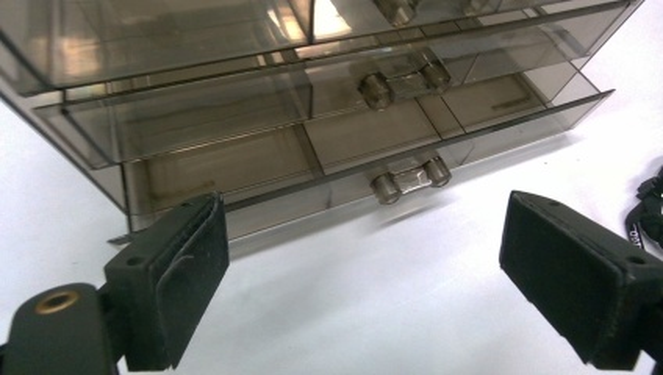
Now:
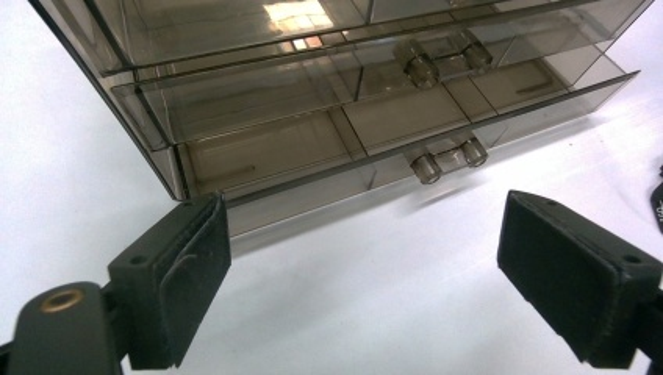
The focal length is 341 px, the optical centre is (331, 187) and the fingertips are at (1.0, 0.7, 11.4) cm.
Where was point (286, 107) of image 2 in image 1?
[238, 124]
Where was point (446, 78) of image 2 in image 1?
[402, 97]
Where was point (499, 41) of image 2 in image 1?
[462, 59]
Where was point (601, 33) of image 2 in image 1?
[576, 50]
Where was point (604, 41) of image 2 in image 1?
[579, 58]
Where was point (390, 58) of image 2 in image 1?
[345, 76]
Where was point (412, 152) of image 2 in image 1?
[372, 171]
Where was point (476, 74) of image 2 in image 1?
[435, 92]
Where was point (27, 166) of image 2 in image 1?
out of view
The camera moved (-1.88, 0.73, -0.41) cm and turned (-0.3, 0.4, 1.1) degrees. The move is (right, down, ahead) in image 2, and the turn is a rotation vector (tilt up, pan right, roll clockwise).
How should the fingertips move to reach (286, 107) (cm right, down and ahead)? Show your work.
In image 1: (238, 124)
Lens distortion: small
With the camera's turn undone = (238, 124) rotated by (0.3, -0.4, -1.1) degrees = (234, 124)
Shift in x = 234 - 286 = -52 px
Pixels from centre = 234 - 331 = -97 px
Depth = (focal length · move right - pixels from centre · move ahead) / shift = (341 · (-1.88) - (-97) · (-0.41)) / (-52) = (-641.08 - 39.77) / (-52) = -680.85 / (-52) = 13.1 cm
Right of the camera = (x - centre x) · depth / focal length = (286 - 331) · 13.1 / 341 = -1.7 cm
Down from the camera = (y - centre y) · depth / focal length = (107 - 187) · 13.1 / 341 = -3.1 cm
From the fingertips = (right, down, depth) - fingertips = (-1.7, -3.1, 13.1) - (1.0, 0.7, 11.4) = (-2.7, -3.8, 1.7) cm
If I closed now, would that point be between the fingertips? no
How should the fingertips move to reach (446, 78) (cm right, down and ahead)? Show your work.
In image 1: (402, 97)
Lens distortion: small
With the camera's turn undone = (402, 97) rotated by (0.3, -0.4, -1.1) degrees = (398, 94)
Shift in x = 398 - 446 = -48 px
Pixels from centre = 398 - 331 = 67 px
Depth = (focal length · move right - pixels from centre · move ahead) / shift = (341 · (-1.88) - 67 · (-0.41)) / (-48) = (-641.08 - (-27.47)) / (-48) = -613.61 / (-48) = 12.8 cm
Right of the camera = (x - centre x) · depth / focal length = (446 - 331) · 12.8 / 341 = 4.3 cm
Down from the camera = (y - centre y) · depth / focal length = (78 - 187) · 12.8 / 341 = -4.1 cm
From the fingertips = (right, down, depth) - fingertips = (4.3, -4.1, 12.8) - (1.0, 0.7, 11.4) = (3.3, -4.8, 1.4) cm
If I closed now, would that point be between the fingertips? no
